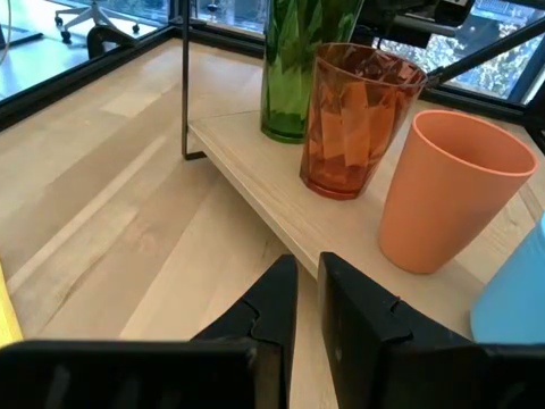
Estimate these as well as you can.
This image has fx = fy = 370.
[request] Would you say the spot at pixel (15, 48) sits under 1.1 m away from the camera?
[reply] No
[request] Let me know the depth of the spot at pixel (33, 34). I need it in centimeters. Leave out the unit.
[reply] 282.0
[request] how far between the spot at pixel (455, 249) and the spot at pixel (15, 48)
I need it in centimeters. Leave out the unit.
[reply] 331.1
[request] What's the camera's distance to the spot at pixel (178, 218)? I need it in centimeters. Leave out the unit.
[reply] 33.8
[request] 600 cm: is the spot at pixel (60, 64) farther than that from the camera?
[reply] No
